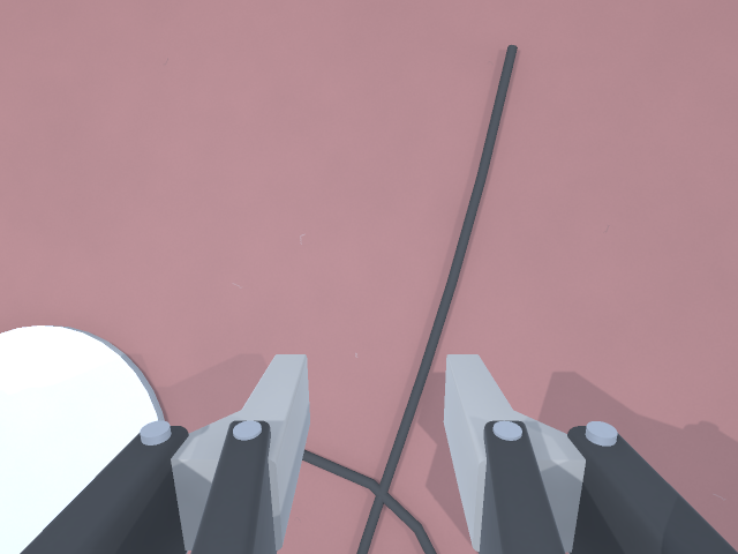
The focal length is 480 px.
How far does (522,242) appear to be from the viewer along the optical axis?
0.170 m

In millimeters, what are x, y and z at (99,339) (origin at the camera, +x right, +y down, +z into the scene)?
(-100, 23, 180)

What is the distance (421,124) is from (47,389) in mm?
169

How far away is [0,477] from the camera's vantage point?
0.177m

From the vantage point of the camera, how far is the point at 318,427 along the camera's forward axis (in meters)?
0.171

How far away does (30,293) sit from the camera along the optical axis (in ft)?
0.613

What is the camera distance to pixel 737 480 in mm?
156

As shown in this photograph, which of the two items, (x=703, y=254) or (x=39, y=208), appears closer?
(x=703, y=254)

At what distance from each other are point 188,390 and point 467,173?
12.9 cm

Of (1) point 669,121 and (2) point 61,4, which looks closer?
(1) point 669,121

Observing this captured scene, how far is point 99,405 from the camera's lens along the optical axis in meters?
0.176

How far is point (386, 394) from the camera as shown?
0.557 ft

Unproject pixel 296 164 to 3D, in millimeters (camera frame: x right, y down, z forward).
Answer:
(-27, -42, 181)

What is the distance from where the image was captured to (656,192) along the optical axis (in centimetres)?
16.7

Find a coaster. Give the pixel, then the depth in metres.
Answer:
(61, 421), 0.177 metres

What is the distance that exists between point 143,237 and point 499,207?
0.133 meters

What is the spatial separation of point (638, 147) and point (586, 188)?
2.3 cm
